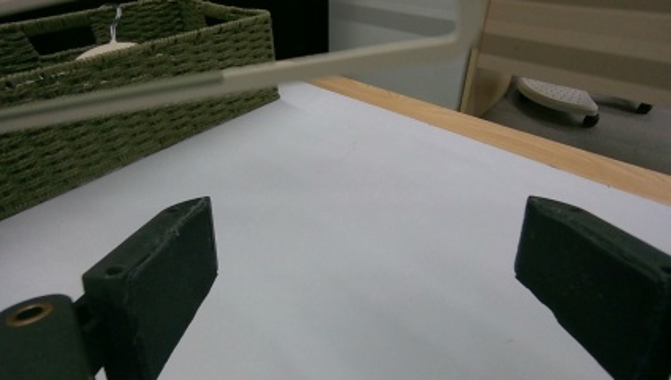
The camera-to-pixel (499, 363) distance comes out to 210 mm.
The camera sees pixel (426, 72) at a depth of 1496 mm.
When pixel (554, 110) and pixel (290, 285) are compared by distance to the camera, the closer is pixel (290, 285).
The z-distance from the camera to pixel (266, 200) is 340 mm.
